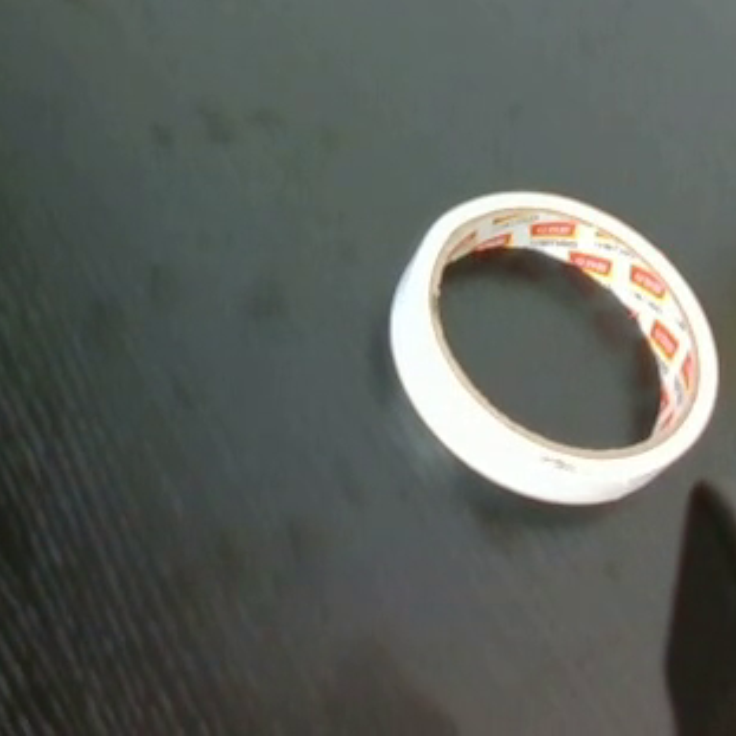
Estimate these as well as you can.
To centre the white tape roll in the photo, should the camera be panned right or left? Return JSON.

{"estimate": "right"}

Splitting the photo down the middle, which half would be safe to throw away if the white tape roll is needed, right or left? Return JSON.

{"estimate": "left"}

